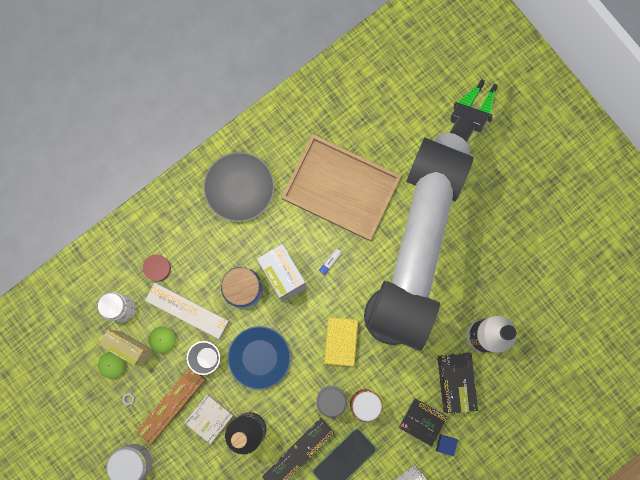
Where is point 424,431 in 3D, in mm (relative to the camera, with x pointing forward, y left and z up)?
(2173, -233, -427)

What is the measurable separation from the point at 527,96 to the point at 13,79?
162.1cm

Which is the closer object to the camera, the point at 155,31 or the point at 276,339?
the point at 276,339

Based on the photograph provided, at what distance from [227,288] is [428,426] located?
0.543 m

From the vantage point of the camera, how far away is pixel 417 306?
1.827m

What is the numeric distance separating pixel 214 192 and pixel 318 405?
54.8 centimetres

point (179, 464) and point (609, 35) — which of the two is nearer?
point (609, 35)

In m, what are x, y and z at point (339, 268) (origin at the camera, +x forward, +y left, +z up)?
(2.245, -0.045, -0.066)

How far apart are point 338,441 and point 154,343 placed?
46.8 centimetres

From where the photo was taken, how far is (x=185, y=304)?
7.201 ft

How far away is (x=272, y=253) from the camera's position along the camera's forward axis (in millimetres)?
2083

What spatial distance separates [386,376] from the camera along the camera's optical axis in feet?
7.267

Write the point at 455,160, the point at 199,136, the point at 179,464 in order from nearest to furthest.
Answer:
the point at 455,160
the point at 179,464
the point at 199,136

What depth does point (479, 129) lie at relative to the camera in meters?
2.080

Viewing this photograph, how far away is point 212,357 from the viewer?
2.216 meters

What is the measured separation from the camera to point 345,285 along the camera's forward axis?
224.0 centimetres

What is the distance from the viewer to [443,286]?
224.0 centimetres
